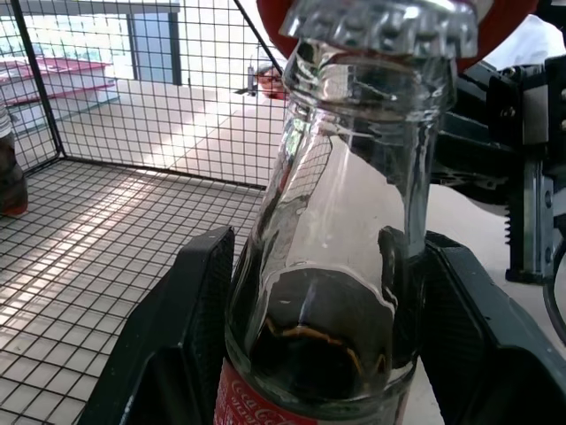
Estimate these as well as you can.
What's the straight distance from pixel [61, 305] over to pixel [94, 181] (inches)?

6.8

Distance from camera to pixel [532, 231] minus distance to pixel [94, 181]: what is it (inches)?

-9.4

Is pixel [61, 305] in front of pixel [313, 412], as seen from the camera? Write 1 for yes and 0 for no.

0

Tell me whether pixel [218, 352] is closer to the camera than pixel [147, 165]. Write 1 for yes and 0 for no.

1

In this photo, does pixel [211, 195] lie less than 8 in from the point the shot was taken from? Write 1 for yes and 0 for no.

0

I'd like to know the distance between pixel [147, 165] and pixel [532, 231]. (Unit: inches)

14.2

